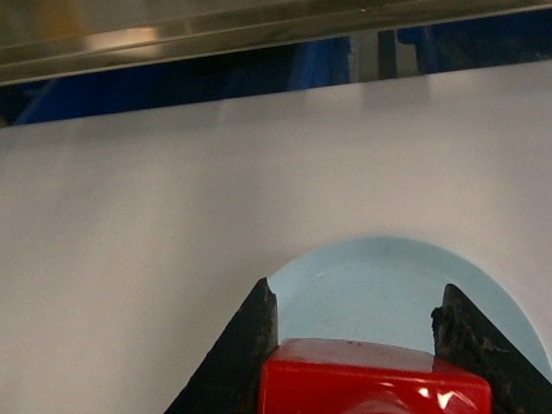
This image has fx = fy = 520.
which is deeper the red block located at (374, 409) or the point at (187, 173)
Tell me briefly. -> The point at (187, 173), by depth.
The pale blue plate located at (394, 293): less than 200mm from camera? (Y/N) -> N
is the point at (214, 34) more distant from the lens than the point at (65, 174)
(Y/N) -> N
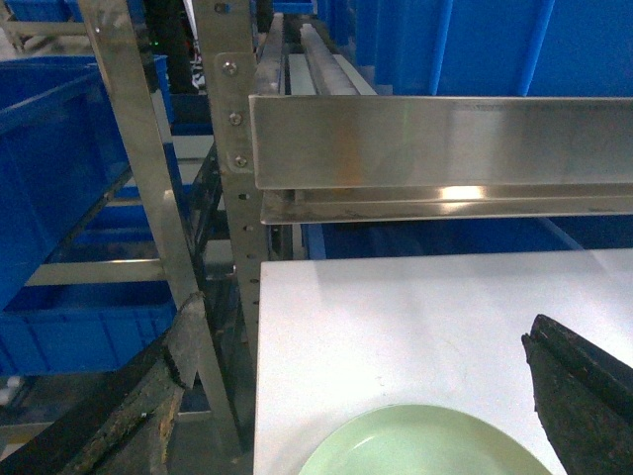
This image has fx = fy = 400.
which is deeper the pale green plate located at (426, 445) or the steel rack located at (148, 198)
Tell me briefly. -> The steel rack, by depth.
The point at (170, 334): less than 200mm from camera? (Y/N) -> Y
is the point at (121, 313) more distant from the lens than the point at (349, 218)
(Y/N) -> Y
